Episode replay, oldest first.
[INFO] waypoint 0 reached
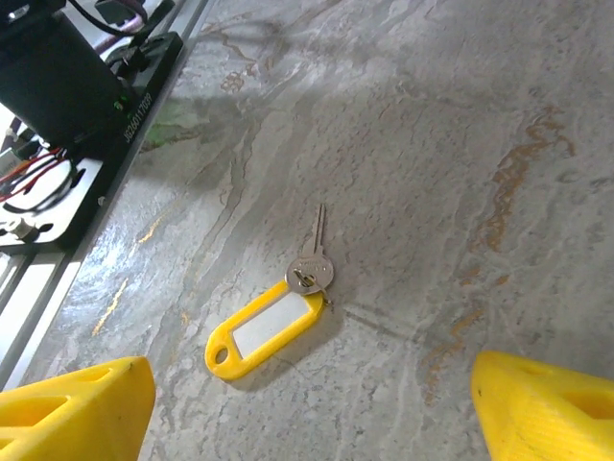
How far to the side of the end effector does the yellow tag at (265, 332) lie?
Left 0.016m

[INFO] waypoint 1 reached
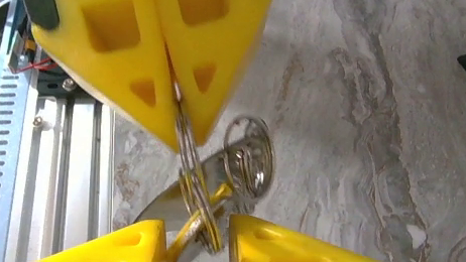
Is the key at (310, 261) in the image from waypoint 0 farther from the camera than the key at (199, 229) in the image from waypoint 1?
Yes

